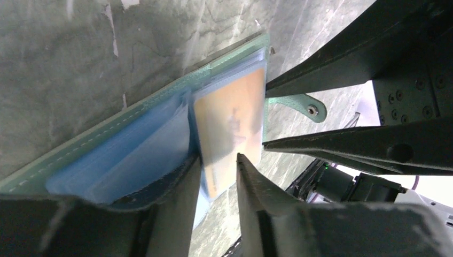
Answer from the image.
Input: How far is the fingertip position from the tan credit card at pixel (230, 108)?
Output: 1.3 in
